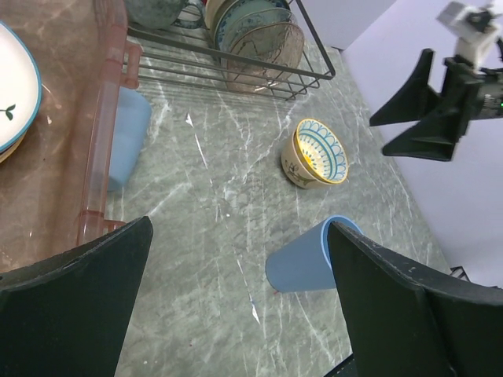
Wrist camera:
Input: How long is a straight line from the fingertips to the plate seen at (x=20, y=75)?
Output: ~30.8 cm.
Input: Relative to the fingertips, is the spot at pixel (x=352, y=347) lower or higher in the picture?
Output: Lower.
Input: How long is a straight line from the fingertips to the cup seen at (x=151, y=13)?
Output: ~42.6 cm.
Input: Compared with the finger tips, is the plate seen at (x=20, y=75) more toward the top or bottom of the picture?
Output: Top.
